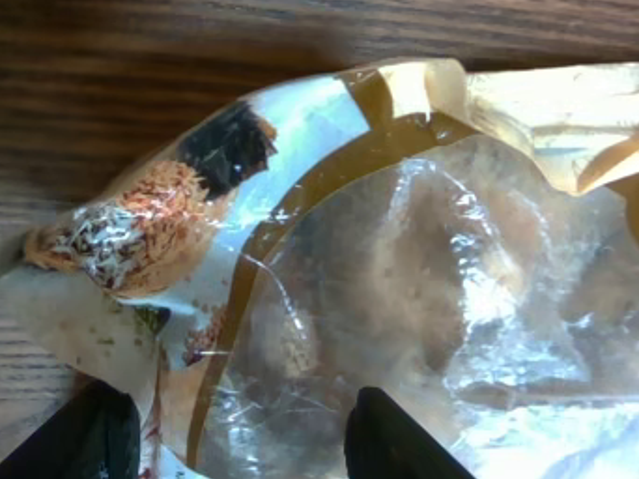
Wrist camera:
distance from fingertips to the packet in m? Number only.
0.06

